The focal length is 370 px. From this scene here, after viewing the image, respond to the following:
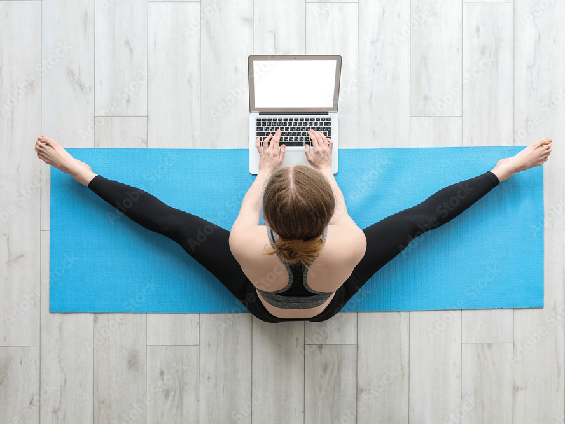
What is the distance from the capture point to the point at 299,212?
0.82 meters

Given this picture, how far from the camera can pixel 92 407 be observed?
4.71ft

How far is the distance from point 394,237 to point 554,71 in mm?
990

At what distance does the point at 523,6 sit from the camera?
4.87ft

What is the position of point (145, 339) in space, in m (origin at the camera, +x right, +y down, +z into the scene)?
(-0.54, 0.50, 1.44)

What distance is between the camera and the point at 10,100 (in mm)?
1462

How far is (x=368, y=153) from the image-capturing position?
145cm

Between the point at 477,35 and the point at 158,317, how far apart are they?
1.70m

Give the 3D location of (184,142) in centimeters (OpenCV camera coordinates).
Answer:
(-39, -28, 146)

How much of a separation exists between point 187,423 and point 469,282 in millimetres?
1243

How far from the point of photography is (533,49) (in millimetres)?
1487

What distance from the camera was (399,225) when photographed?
132 cm

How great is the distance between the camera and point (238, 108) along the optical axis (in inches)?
57.8

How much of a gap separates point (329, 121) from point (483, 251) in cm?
80

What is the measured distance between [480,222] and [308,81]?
0.88 meters

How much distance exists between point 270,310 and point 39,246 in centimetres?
98

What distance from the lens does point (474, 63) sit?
1.48 metres

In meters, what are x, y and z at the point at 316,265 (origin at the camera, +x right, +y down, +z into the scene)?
(0.09, 0.14, 0.93)
